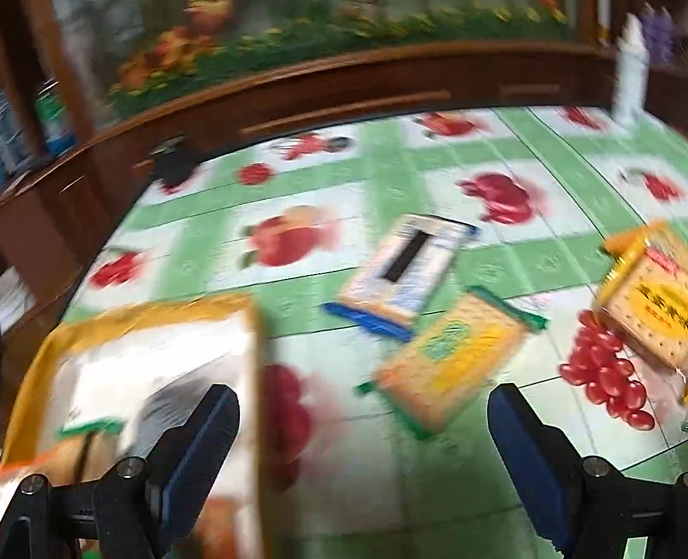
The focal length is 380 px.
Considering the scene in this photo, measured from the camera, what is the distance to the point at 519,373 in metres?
0.203

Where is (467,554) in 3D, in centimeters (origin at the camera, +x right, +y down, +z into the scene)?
(5.6, 12.9, 13.8)

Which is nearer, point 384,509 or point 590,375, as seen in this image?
point 384,509

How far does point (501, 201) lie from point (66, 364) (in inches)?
15.83

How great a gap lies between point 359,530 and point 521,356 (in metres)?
0.137

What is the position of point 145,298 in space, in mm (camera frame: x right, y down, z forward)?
(-184, 17, 321)

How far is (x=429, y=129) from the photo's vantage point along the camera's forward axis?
0.463 m

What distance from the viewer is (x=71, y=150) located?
3.430 feet

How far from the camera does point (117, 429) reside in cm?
21.4

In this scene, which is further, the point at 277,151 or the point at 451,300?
the point at 277,151

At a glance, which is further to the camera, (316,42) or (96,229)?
(96,229)

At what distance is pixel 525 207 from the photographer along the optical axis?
1.038 feet

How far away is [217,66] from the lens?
101.2 centimetres

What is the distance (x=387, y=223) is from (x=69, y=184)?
1.279m

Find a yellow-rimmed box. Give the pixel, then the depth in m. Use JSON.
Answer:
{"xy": [145, 313], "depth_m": 0.244}

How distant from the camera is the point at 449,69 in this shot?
1021 mm

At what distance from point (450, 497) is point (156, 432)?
0.149 metres

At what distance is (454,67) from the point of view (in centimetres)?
102.0
